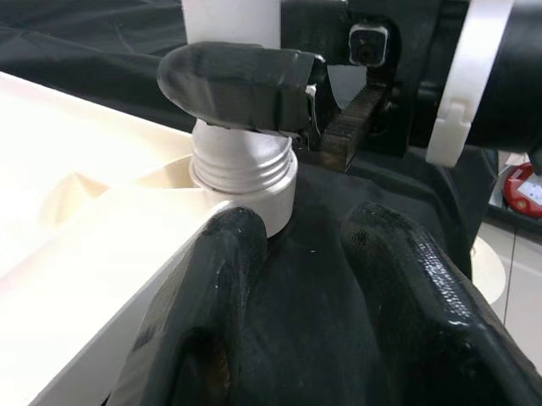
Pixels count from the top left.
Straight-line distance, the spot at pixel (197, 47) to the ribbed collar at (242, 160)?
Estimated: 50mm.
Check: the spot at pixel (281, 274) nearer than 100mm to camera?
Nope
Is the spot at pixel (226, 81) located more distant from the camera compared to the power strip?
This photo doesn't show any power strip.
